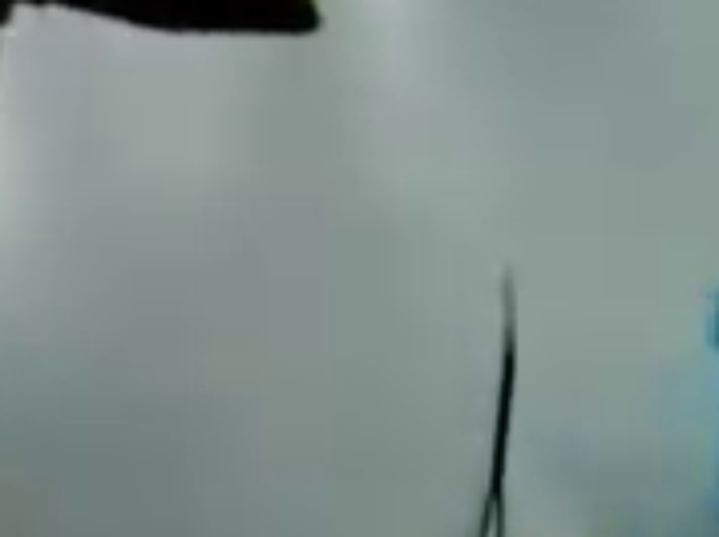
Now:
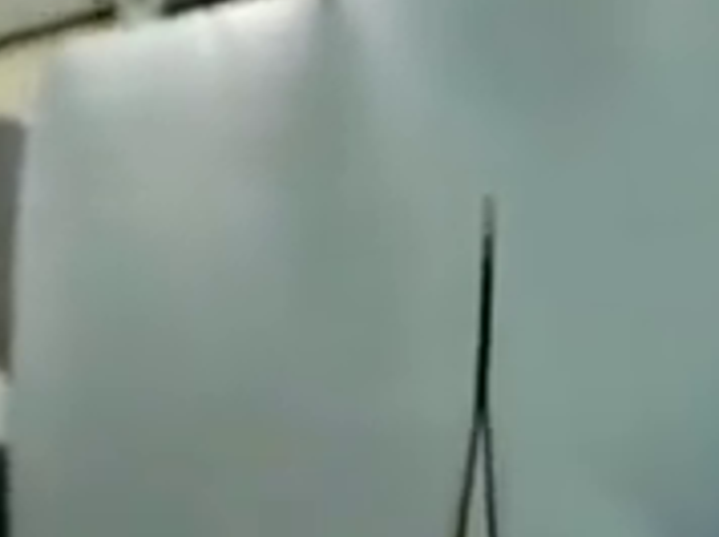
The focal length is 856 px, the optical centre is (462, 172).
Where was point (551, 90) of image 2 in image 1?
[530, 25]
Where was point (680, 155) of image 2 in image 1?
[657, 102]
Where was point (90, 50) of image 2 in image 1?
out of view
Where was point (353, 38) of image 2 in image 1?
out of view
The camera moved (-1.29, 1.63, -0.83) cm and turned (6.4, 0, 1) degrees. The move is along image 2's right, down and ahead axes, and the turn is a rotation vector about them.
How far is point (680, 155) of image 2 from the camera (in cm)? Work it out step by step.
Same point in image 1: (657, 102)
Lens distortion: small
Corrected for the turn = (657, 102) rotated by (-6.4, 0, -1) degrees = (656, 194)
Shift in y = 194 - 155 = 39 px
Pixels from centre = 194 - 172 = 22 px
Depth = (focal length × move down - pixels from centre × move ahead) / shift = (856 × 1.63 - 22 × (-0.83)) / 39 = (1395.28 - (-18.26)) / 39 = 1413.54 / 39 = 36.2 cm
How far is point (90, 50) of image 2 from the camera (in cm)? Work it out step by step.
Same point in image 1: out of view, so can't triangulate
Depth by eye ≈ 64.1 cm
